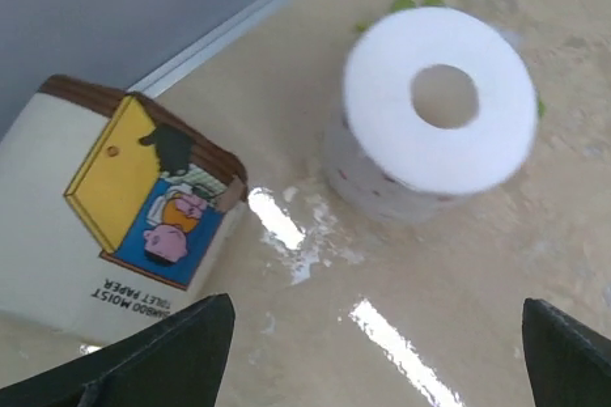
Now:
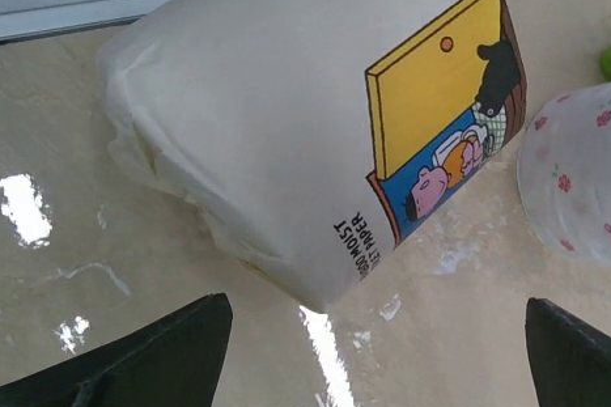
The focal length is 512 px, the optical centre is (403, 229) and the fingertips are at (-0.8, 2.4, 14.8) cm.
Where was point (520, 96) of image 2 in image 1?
[205, 150]
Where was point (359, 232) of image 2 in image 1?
[117, 291]
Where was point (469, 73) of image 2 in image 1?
[142, 159]
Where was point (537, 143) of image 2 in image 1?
[325, 154]
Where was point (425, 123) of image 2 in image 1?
[127, 204]
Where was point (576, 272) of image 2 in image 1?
[422, 229]
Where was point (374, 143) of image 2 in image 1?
[93, 234]
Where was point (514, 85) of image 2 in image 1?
[190, 147]
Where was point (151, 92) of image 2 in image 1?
out of view
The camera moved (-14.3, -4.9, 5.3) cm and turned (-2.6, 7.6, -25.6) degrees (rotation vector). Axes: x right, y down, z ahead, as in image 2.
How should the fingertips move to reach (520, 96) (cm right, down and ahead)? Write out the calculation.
In image 1: (205, 150)
Lens distortion: small
Without the rotation = (205, 150) rotated by (2.6, -7.6, 25.6) degrees = (186, 22)
Parallax in x = 186 − 520 = -334 px
Pixels from centre = 186 − 403 = -217 px
Depth = (focal length × move right − pixels from centre × move ahead) / parallax = (512 × (-14.3) − (-217) × 5.3) / (-334) = (-7321.6 − (-1150.1)) / (-334) = -6171.5 / (-334) = 18.5 cm
Right of the camera = (x − centre x) × depth / focal length = (520 − 403) × 18.5 / 512 = 4.2 cm
Down from the camera = (y − centre y) × depth / focal length = (96 − 229) × 18.5 / 512 = -4.8 cm
Offset = (right, down, depth) − fingertips = (4.2, -4.8, 18.5) − (-0.8, 2.4, 14.8) = (5.0, -7.2, 3.7) cm
Between the fingers? no
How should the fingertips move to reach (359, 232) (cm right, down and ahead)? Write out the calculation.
In image 1: (117, 291)
Lens distortion: small
Without the rotation = (117, 291) rotated by (2.6, -7.6, 25.6) degrees = (28, 116)
Parallax in x = 28 − 359 = -331 px
Pixels from centre = 28 − 403 = -375 px
Depth = (focal length × move right − pixels from centre × move ahead) / parallax = (512 × (-14.3) − (-375) × 5.3) / (-331) = (-7321.6 − (-1987.5)) / (-331) = -5334.1 / (-331) = 16.1 cm
Right of the camera = (x − centre x) × depth / focal length = (359 − 403) × 16.1 / 512 = -1.4 cm
Down from the camera = (y − centre y) × depth / focal length = (232 − 229) × 16.1 / 512 = 0.1 cm
Offset = (right, down, depth) − fingertips = (-1.4, 0.1, 16.1) − (-0.8, 2.4, 14.8) = (-0.6, -2.3, 1.3) cm
Between the fingers? no
